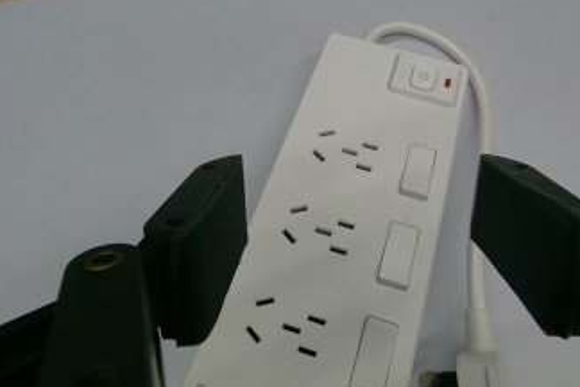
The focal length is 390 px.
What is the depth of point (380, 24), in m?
0.268
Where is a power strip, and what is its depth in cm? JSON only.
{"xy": [314, 334], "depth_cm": 16.2}
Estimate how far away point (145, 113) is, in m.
0.234
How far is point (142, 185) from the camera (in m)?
0.214
